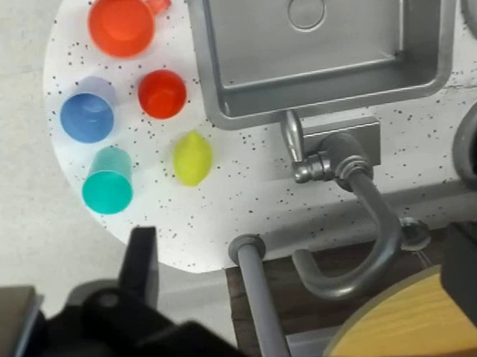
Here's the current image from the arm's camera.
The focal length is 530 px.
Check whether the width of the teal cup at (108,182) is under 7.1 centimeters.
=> yes
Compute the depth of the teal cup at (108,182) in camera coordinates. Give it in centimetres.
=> The depth is 49 centimeters.
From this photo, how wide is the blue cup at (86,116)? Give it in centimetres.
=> 5 centimeters
